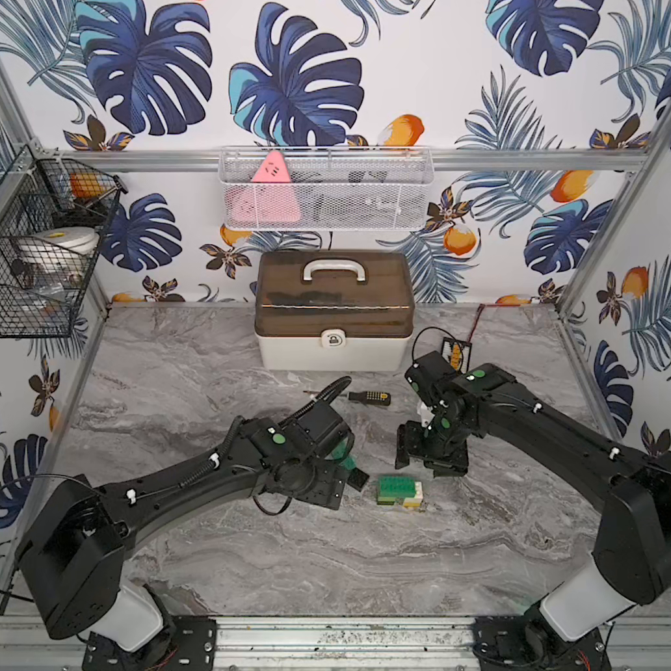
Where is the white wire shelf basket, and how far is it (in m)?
(330, 188), 0.954 m
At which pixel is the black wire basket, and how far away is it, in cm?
(30, 262), 82.1 cm
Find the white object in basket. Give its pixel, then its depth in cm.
(69, 243), 81.9 cm
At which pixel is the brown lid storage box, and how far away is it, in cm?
(315, 311), 94.5 cm
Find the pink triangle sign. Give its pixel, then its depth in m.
(270, 192), 0.946 m
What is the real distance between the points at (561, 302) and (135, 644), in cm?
119.5
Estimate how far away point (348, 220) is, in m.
0.925
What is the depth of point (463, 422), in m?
0.644
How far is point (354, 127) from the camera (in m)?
0.916
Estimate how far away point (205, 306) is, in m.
1.239
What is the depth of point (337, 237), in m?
1.118
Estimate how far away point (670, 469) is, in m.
0.464
